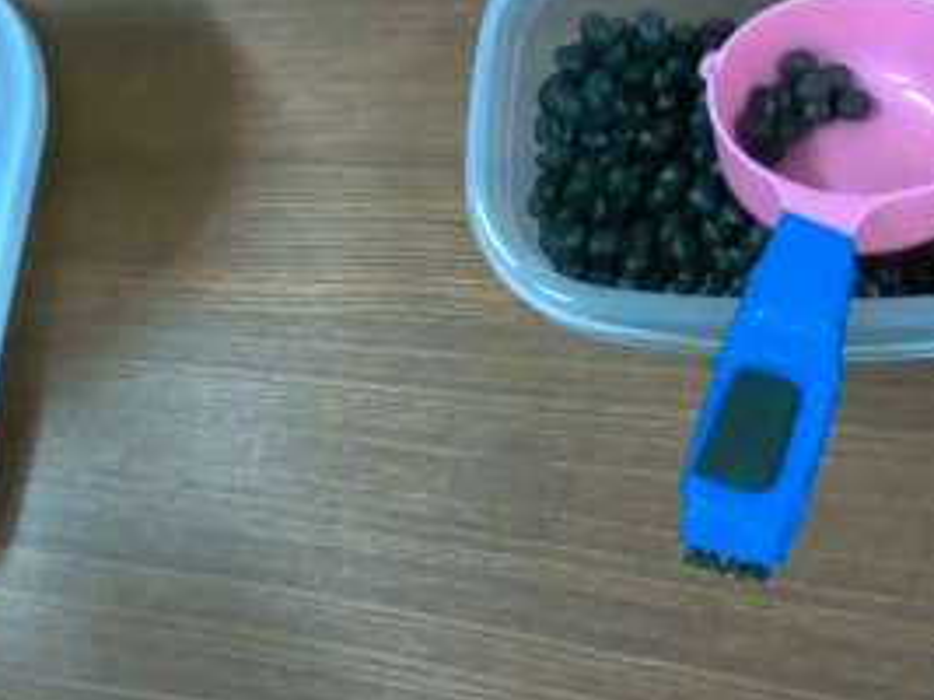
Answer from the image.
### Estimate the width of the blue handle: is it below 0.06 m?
yes

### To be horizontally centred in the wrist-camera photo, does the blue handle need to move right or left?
left

